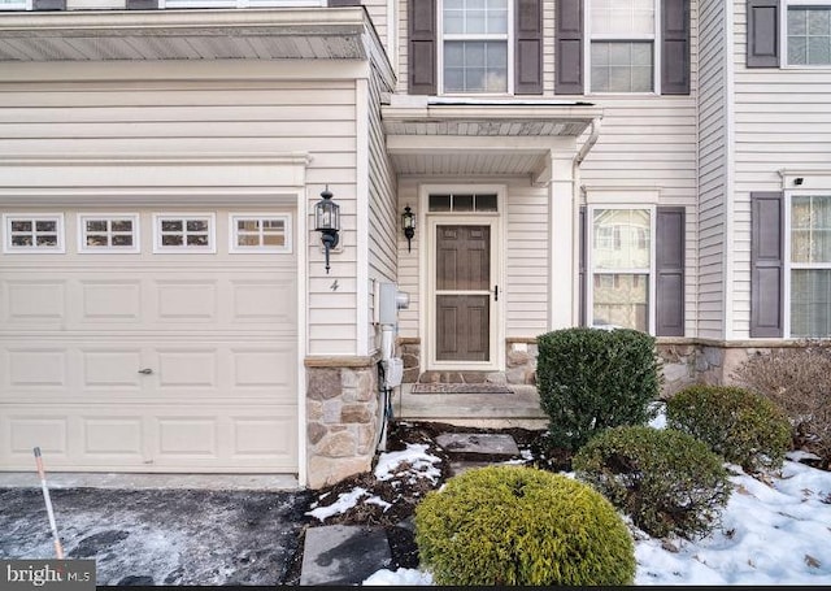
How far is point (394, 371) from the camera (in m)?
3.615
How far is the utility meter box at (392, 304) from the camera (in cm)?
374.6
